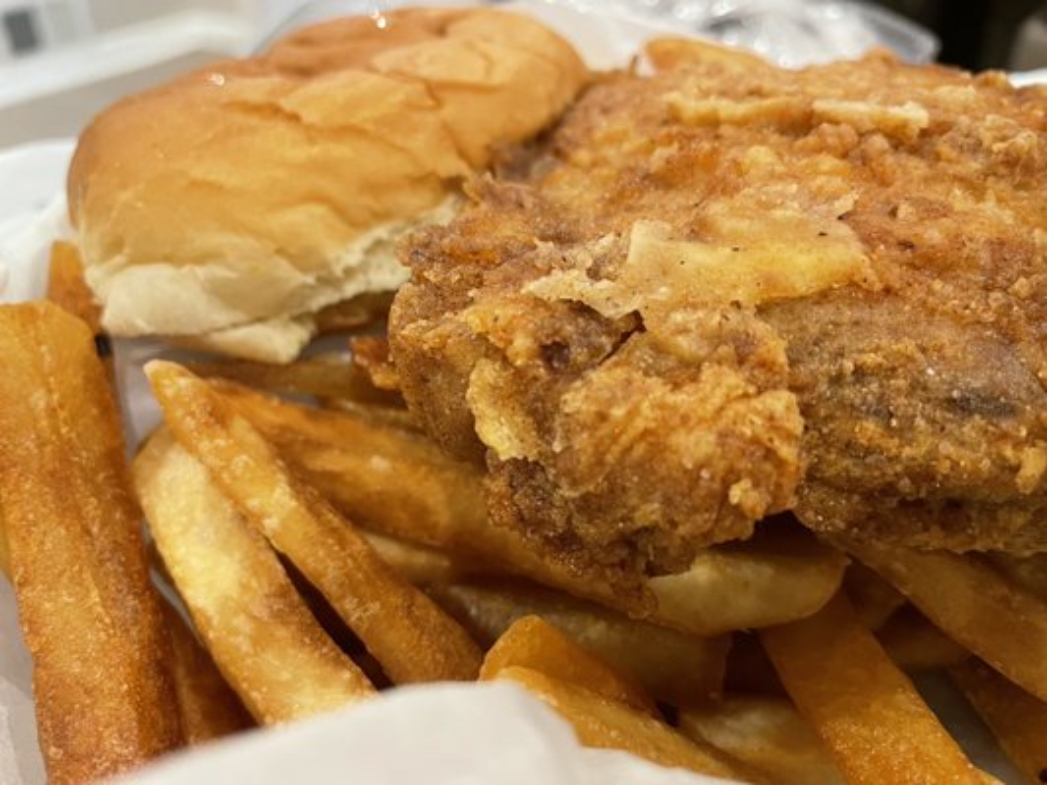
In this image, is the french fry at (466, 532) over 6 inches away from the camera? yes
Compute the depth of the spot at (794, 366) in camera coordinates. I need it in inches. Just the number. 8.0
What's the length of the vector from the french fry at (466, 532) to the spot at (1042, 212), in inches? Just the number. 3.4
Tell me how far into the scene the spot at (739, 258) sits, measured from the camera. I need it in inches. Just the number. 8.2
Find the distance between the spot at (1042, 212) and the camera. I need it in inches. Just the number. 8.6
